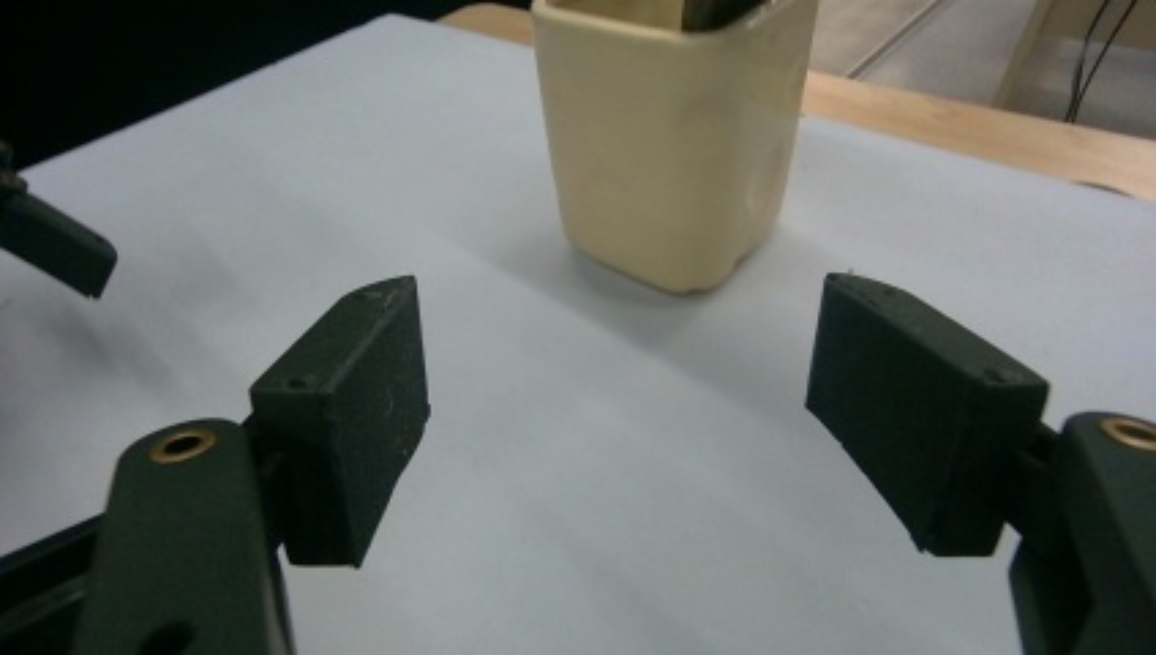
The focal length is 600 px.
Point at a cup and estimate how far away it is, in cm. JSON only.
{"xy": [674, 151], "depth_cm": 19.9}
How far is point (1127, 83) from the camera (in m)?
1.596
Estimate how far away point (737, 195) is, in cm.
22.0
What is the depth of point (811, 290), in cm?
25.4
